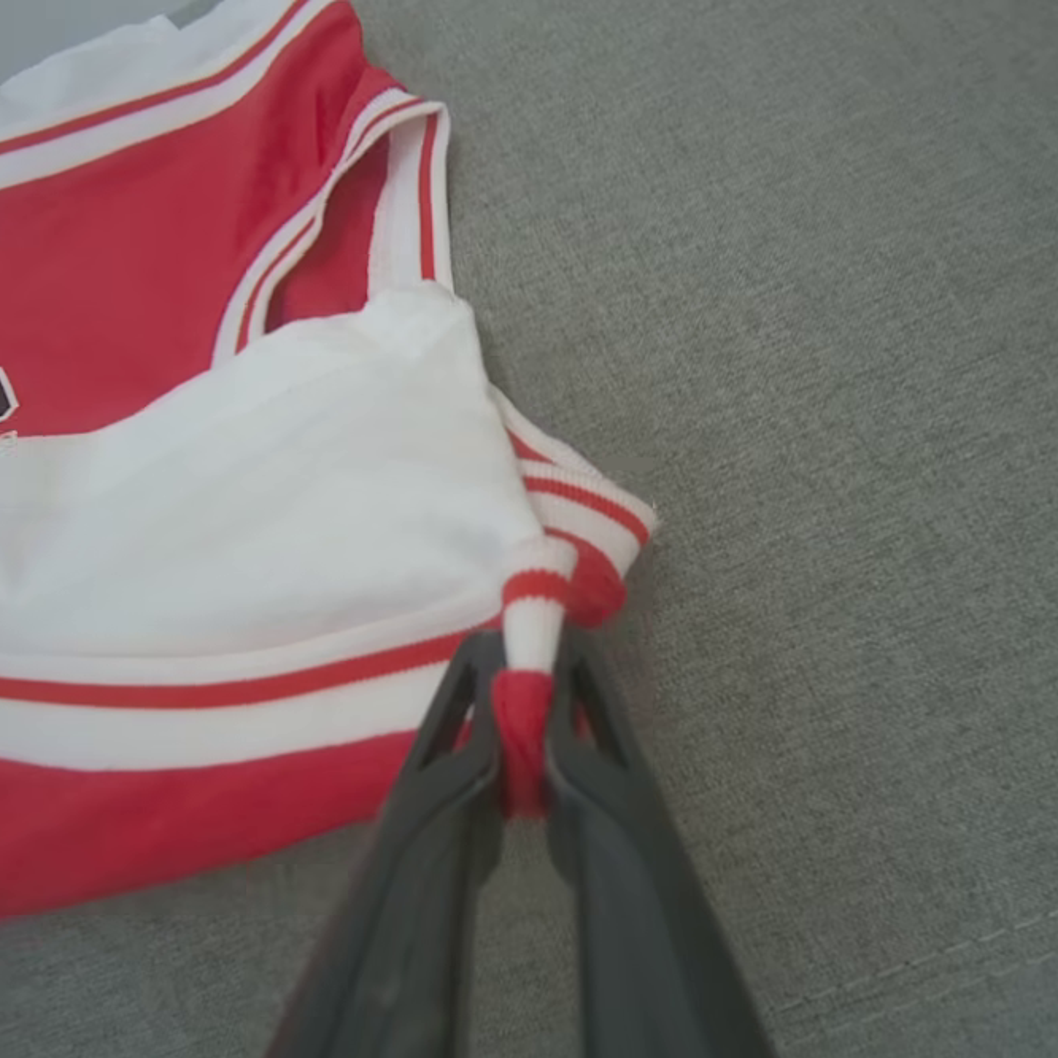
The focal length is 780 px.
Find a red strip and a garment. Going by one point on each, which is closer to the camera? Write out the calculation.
Red strip: at (575, 494), depth ≈ 13.7 cm
Garment: at (194, 177), depth ≈ 19.8 cm
Depths: 13.7 < 19.8
Closer to the camera: red strip
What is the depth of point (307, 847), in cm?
15.1
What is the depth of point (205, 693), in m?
0.14
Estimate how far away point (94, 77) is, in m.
0.21
